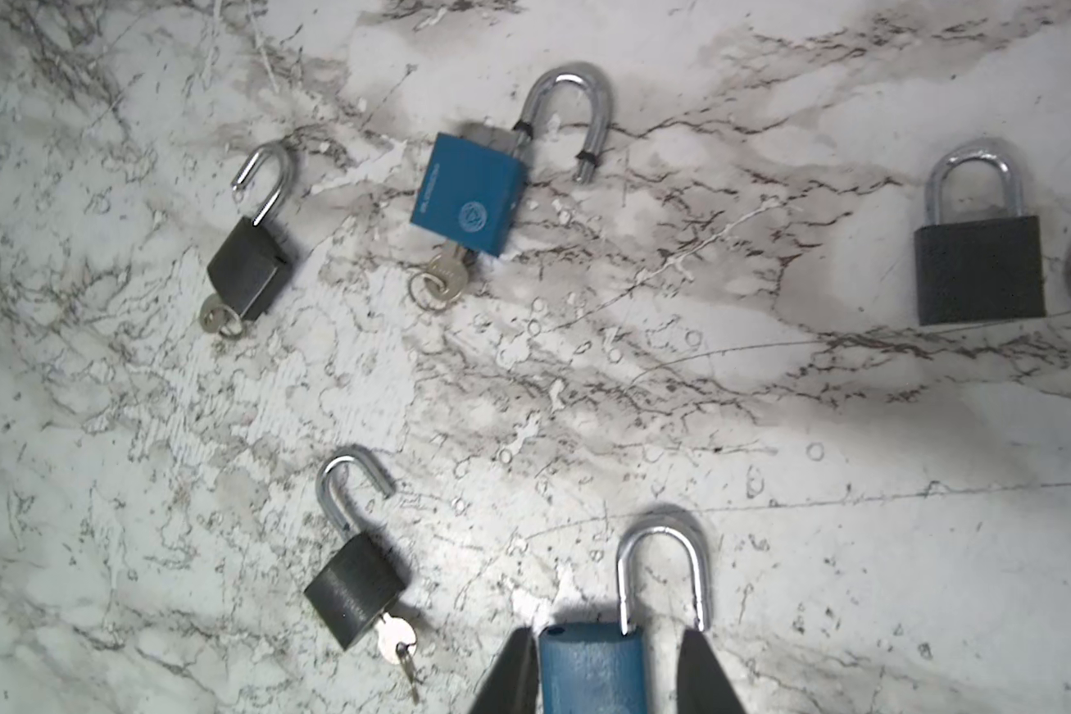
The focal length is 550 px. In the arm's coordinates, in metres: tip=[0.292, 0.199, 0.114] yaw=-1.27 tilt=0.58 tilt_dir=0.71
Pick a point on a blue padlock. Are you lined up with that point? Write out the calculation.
Blue padlock: at (473, 182)
Where the gripper would land: (676, 524)
Gap right in the picture ≈ -0.072 m
Gap up in the picture ≈ 0.113 m
Picture right, in the arm's axes = (cos(yaw), sin(yaw)) = (cos(-1.27), sin(-1.27)) = (0.296, -0.955)
Picture up, in the arm's axes = (-sin(yaw), cos(yaw)) = (0.955, 0.296)
Move = gap right * picture right + gap up * picture up = -0.072 * (0.296, -0.955) + 0.113 * (0.955, 0.296) = (0.087, 0.102) m
Target = tip + move = (0.292, 0.199) + (0.087, 0.102) = (0.379, 0.301) m
Distance to move = sqrt(0.087^2 + 0.102^2) = 0.134 m
Lined up (within 0.02 m)? 0.134 >= 0.02, so no
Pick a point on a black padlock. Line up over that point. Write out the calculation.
Black padlock: at (975, 261)
Where the gripper would land: (676, 524)
Gap right in the picture ≈ 0.089 m
Gap up in the picture ≈ 0.079 m
Picture right, in the arm's axes = (cos(yaw), sin(yaw)) = (cos(-1.27), sin(-1.27)) = (0.296, -0.955)
Picture up, in the arm's axes = (-sin(yaw), cos(yaw)) = (0.955, 0.296)
Move = gap right * picture right + gap up * picture up = 0.089 * (0.296, -0.955) + 0.079 * (0.955, 0.296) = (0.102, -0.062) m
Target = tip + move = (0.292, 0.199) + (0.102, -0.062) = (0.394, 0.137) m
Distance to move = sqrt(0.102^2 + (-0.062)^2) = 0.119 m
Already lined up (within 0.02 m)? 0.119 >= 0.02, so no
